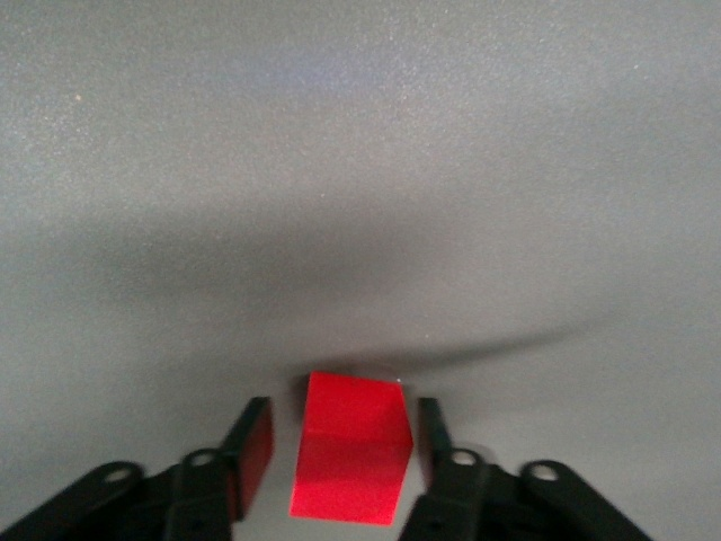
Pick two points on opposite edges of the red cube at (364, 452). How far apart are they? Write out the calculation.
Real size ≈ 3.4 cm
Edges: (300, 443), (409, 459)
Apparent size = sqrt((409 - 300)^2 + (459 - 443)^2) = 110 px
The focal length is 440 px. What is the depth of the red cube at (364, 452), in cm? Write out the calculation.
Depth = focal length * real size / apparent size = 440 * 3.4 / 110 = 13.6 cm
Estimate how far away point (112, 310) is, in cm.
14.6
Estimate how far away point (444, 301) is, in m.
0.152
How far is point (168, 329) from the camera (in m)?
0.149
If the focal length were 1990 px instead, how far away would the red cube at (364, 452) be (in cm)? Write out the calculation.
Depth = focal length * real size / apparent size = 1990 * 3.4 / 110 = 61.5 cm
